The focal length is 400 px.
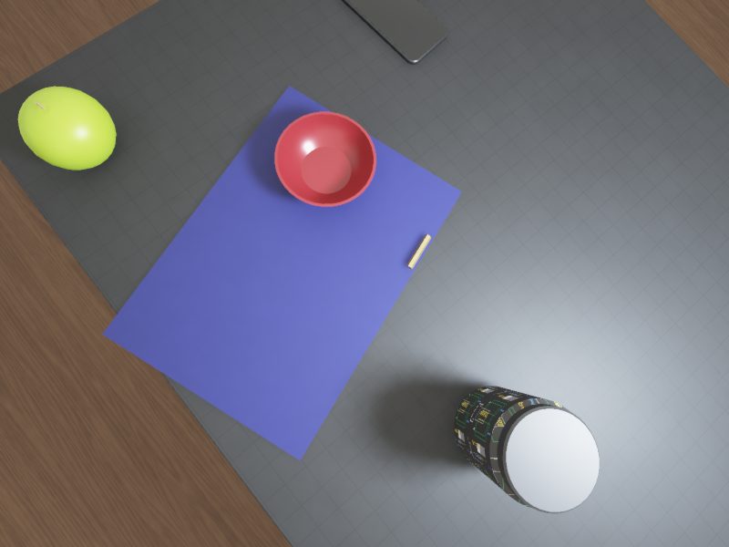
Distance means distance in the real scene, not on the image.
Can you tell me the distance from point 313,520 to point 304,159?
0.399 m

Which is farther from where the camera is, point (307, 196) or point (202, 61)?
point (202, 61)

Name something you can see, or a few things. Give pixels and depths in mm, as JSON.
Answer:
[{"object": "bowl", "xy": [325, 159], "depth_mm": 475}, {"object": "jar", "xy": [528, 448], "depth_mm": 320}]

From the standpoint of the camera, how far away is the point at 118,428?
1030 millimetres

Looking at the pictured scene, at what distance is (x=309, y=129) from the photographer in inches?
18.23

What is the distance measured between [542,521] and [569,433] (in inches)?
6.93

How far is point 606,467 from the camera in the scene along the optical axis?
17.57 inches

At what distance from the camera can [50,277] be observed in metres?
1.080

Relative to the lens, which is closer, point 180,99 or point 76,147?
point 76,147

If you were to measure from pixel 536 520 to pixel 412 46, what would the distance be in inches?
22.76

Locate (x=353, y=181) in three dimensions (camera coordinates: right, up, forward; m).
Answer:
(-0.014, 0.109, 0.469)

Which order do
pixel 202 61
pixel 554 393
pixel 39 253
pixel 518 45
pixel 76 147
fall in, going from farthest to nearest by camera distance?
1. pixel 39 253
2. pixel 518 45
3. pixel 202 61
4. pixel 554 393
5. pixel 76 147

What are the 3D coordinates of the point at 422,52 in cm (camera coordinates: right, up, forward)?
(7.4, 28.4, 50.8)

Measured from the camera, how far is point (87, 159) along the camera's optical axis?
0.417 m

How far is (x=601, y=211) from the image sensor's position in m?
0.500

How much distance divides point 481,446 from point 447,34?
49.5cm

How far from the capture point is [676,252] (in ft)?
1.634

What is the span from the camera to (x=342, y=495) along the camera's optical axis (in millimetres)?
419
